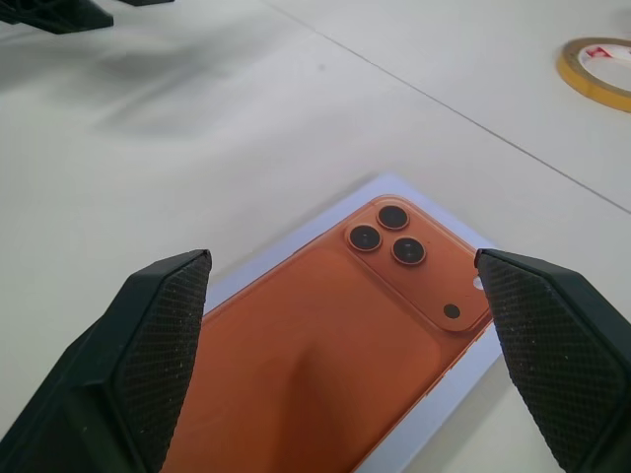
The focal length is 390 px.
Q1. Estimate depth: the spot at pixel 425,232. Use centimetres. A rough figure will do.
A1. It's 20 cm away.

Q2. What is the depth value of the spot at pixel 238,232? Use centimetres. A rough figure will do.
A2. Close to 21 cm.

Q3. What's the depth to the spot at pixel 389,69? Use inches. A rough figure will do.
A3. Roughly 13 in from the viewpoint.

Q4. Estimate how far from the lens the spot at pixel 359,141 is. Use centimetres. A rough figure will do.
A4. Roughly 26 cm.

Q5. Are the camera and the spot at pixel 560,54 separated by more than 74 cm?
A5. No.

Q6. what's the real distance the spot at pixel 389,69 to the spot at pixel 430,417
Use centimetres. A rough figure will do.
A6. Close to 27 cm.

